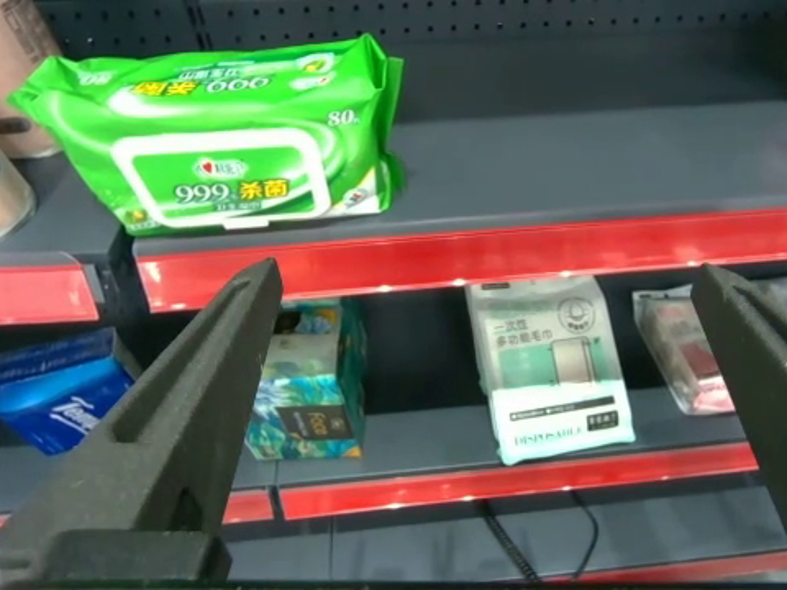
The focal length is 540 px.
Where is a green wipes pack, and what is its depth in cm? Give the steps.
Pixel: (212, 131)
Opposite edges: (65, 149), (390, 126)
Size in pixels = √((390 − 65)² + (149 − 126)²) = 326 px
Actual size ≈ 19.0 cm
Depth = focal length × actual size / size in pixels = 540 × 19.0 / 326 = 31.5 cm
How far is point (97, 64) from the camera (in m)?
0.33
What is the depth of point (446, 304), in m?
0.80
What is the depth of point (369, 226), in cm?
36.9
